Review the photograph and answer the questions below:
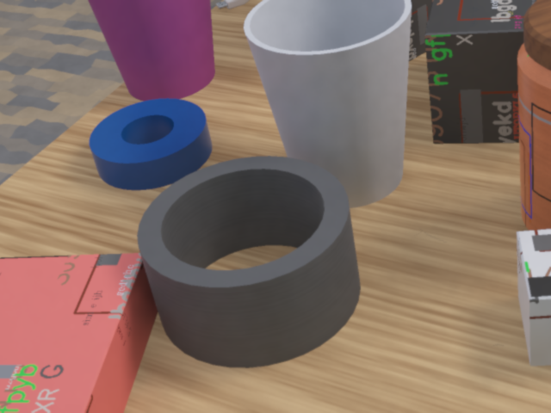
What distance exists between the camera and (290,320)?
1.451 ft

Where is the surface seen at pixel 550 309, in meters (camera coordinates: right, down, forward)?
(0.110, 0.041, 0.409)

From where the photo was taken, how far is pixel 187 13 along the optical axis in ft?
2.064

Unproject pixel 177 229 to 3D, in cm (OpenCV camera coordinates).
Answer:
(-4.7, 1.1, 49.0)

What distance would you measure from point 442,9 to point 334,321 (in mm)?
195

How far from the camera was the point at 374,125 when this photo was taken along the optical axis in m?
0.505

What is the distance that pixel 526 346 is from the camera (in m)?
0.439

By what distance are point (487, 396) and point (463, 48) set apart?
19.7cm

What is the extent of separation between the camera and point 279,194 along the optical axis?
1.645ft

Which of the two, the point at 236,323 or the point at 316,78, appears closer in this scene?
the point at 236,323

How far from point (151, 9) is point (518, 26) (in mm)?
222

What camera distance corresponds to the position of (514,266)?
48.1 cm

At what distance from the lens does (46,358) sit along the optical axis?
429 millimetres

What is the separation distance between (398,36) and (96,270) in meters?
0.180

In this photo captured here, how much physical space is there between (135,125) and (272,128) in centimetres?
8.3

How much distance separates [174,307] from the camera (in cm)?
45.0

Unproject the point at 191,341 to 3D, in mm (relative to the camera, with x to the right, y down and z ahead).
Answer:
(-38, 61, 457)

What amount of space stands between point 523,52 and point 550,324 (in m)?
0.122

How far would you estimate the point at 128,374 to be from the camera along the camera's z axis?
451 mm
